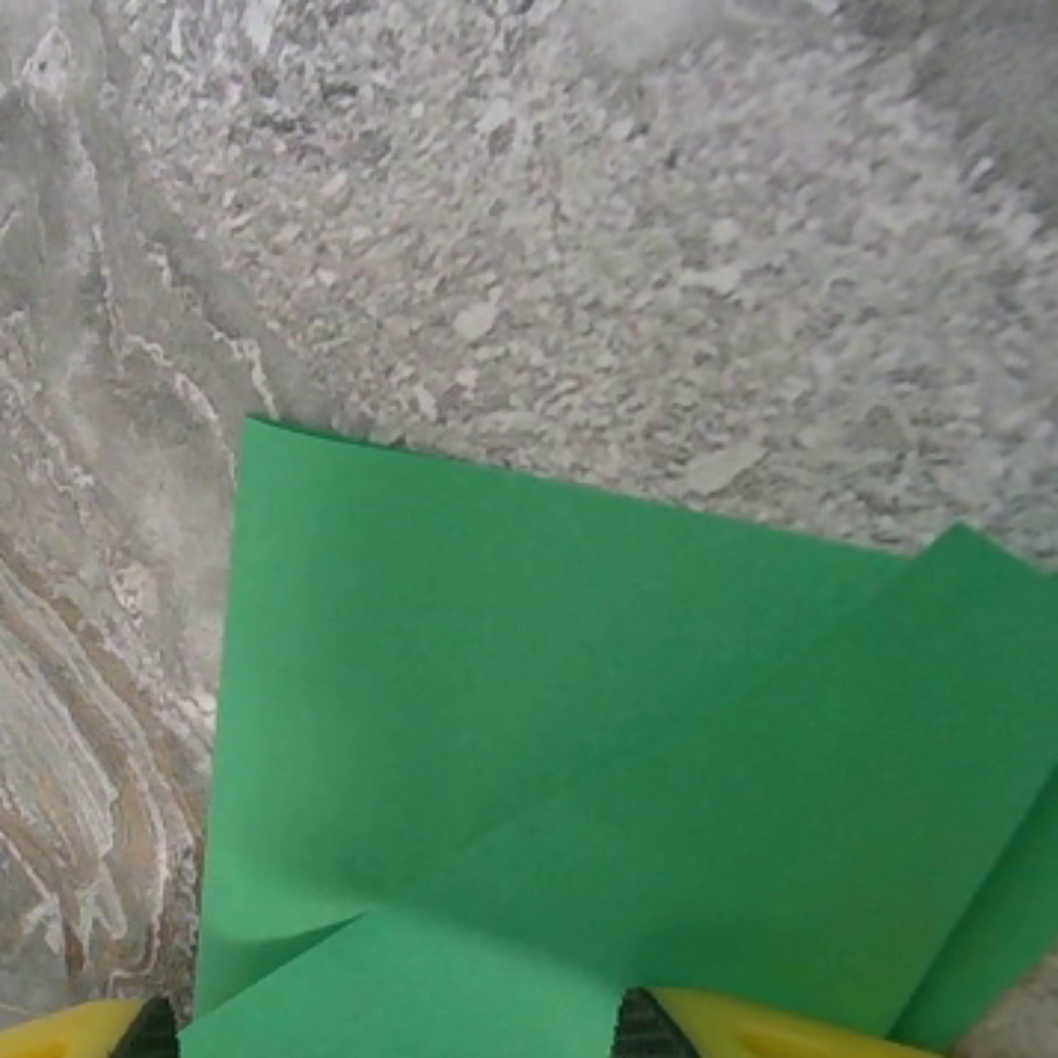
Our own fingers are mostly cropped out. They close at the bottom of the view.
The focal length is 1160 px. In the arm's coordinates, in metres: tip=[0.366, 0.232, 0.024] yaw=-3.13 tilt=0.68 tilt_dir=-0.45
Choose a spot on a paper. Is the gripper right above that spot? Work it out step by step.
Paper: pixel (626, 697)
Spot straight below the gripper: (468, 999)
Gap right in the image ≈ 0.014 m
Gap up in the image ≈ 0.029 m
Image right, in the arm's axes = (cos(yaw), sin(yaw)) = (cos(-3.13), sin(-3.13)) = (-1.000, -0.012)
Image up, in the arm's axes = (-sin(yaw), cos(yaw)) = (0.012, -1.000)
Move = gap right × image right + gap up × image up = 0.014 × (-1.000, -0.012) + 0.029 × (0.012, -1.000) = (-0.014, -0.029) m
Target = tip + move = (0.366, 0.232) + (-0.014, -0.029) = (0.352, 0.203) m
Distance to move = √((-0.014)² + (-0.029)²) = 0.032 m
Lined up (within 0.02 m)? 0.032 ≥ 0.02, so no
